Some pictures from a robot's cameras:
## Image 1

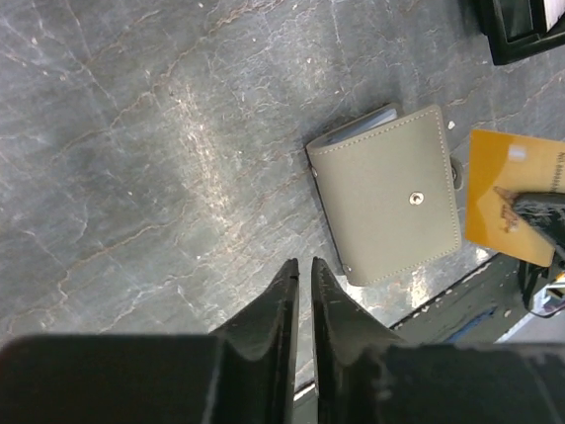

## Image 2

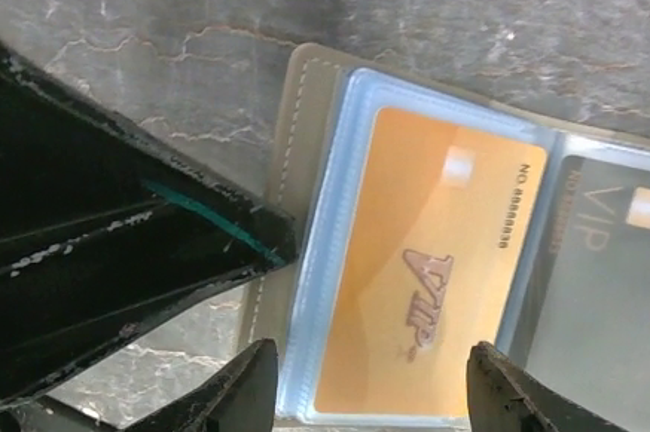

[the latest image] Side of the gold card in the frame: right.
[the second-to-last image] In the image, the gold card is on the right.
